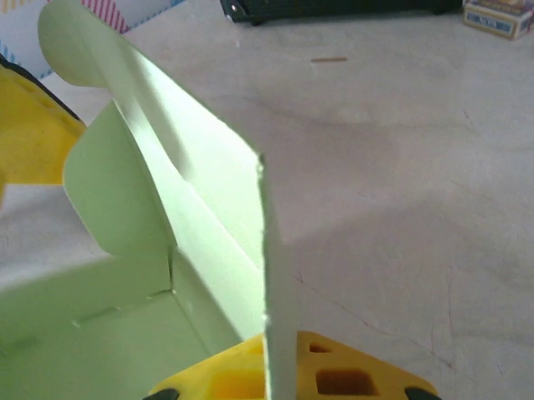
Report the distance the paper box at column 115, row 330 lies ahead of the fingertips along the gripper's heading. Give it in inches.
4.0

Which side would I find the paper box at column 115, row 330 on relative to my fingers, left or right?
left

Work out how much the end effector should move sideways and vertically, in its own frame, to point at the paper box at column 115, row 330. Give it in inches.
left: 4.4 / down: 3.6

